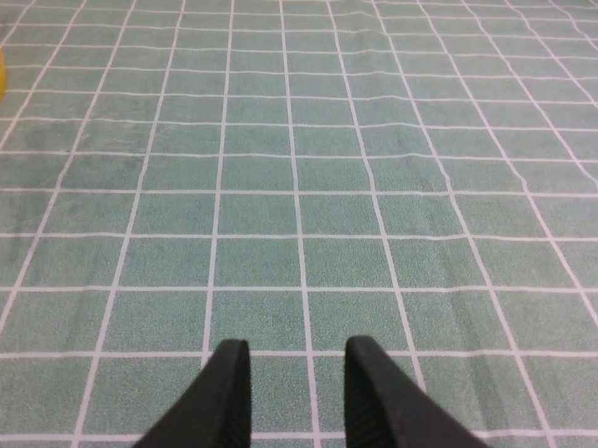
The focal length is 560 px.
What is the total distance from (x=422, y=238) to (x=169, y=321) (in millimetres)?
152

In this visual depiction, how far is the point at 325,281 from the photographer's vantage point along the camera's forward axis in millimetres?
302

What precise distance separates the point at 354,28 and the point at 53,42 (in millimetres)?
277

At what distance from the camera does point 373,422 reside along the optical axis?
90 mm

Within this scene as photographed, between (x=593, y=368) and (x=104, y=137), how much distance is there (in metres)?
0.324

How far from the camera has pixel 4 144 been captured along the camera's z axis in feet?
1.239

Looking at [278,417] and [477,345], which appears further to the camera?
[477,345]

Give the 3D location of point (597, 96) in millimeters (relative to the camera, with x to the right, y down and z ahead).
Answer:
(242, -103, 473)

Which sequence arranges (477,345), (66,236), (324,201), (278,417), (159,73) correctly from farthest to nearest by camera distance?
(159,73) → (324,201) → (66,236) → (477,345) → (278,417)

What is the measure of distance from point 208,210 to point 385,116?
16.9cm

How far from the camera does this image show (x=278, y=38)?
1.723ft

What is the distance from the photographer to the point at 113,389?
0.801 ft

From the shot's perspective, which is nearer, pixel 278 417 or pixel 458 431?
pixel 458 431

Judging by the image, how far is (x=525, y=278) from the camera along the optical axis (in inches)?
12.30

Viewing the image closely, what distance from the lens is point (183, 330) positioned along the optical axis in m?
0.271

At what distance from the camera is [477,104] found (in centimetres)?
45.4

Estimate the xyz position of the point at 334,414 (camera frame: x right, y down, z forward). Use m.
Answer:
(0.015, 0.082, 0.243)

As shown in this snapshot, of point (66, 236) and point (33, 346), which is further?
point (66, 236)

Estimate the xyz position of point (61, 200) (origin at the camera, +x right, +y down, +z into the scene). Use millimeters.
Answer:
(-144, -15, 338)

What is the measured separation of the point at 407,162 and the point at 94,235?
20.8cm

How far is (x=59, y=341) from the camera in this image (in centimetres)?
26.1

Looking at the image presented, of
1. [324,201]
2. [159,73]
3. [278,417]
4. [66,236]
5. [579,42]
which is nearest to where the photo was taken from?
[278,417]
